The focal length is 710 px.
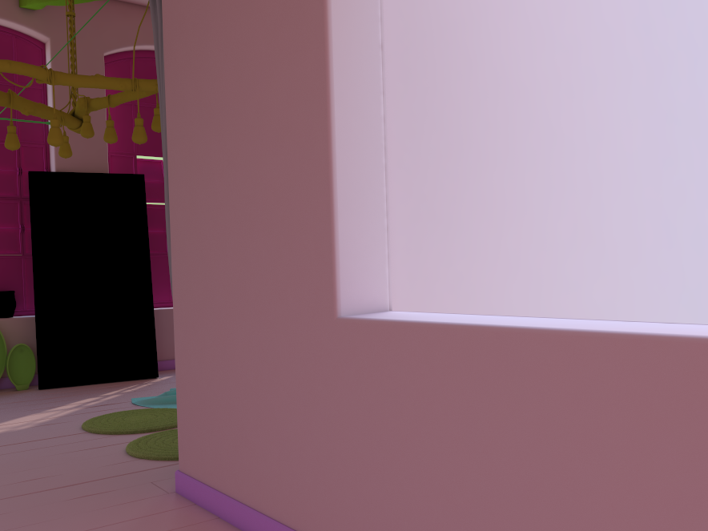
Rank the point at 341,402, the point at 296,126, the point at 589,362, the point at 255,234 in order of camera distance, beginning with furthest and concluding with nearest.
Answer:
the point at 255,234 > the point at 296,126 > the point at 341,402 > the point at 589,362

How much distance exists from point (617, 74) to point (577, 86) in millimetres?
342

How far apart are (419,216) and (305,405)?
2.74 ft

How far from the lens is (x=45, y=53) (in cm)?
770

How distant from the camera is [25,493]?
11.8 ft

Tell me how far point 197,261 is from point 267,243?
0.66m

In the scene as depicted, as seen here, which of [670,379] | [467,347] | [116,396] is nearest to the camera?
[670,379]

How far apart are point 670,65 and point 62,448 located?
14.1 ft

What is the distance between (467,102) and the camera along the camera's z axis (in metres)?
2.91

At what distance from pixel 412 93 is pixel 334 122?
1.50ft

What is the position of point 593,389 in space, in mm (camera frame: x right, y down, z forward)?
(545, 282, 1594)

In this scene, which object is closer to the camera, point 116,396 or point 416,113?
point 416,113

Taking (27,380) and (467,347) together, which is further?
(27,380)

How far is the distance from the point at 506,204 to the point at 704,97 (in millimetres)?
1848

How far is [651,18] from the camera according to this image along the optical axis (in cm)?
375

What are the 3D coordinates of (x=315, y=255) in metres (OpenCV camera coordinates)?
(-0.13, -0.04, 2.50)

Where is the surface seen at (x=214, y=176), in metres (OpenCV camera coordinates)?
(-0.61, -0.39, 3.13)

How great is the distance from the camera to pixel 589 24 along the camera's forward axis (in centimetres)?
342

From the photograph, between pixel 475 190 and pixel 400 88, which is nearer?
pixel 400 88

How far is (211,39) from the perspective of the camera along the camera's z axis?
3.12 metres

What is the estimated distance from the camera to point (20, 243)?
24.6ft

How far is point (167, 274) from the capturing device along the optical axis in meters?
8.45

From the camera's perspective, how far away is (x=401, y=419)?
7.03ft
